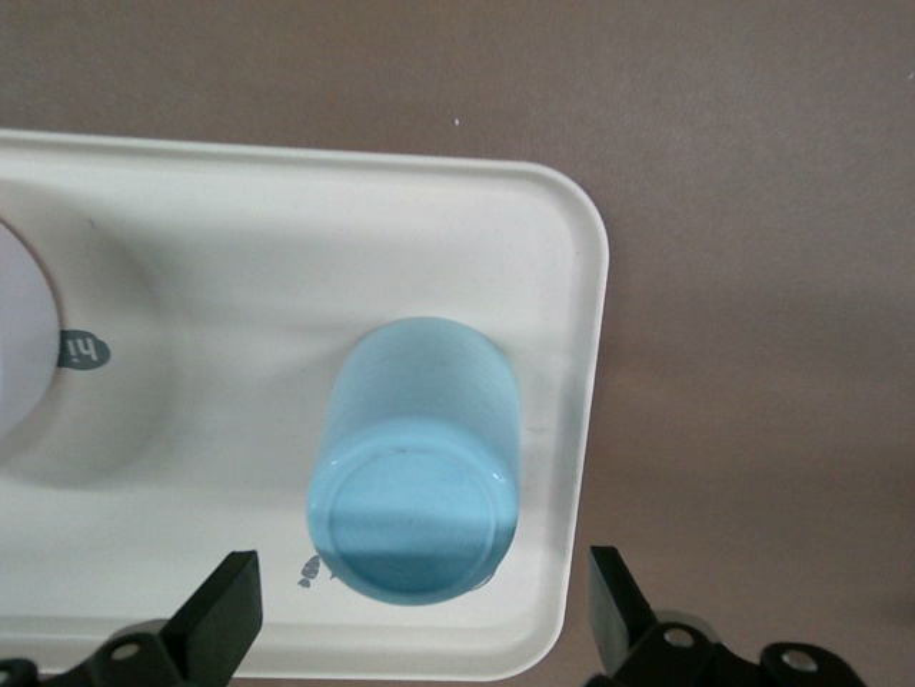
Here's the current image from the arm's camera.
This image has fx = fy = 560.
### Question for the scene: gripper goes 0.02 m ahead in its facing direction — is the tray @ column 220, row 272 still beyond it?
yes

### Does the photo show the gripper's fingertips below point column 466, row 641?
no

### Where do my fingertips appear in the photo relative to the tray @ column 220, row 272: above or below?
below

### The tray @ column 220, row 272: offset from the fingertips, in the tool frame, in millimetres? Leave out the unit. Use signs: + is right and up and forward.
(-80, 87, 49)

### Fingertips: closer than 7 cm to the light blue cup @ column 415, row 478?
yes

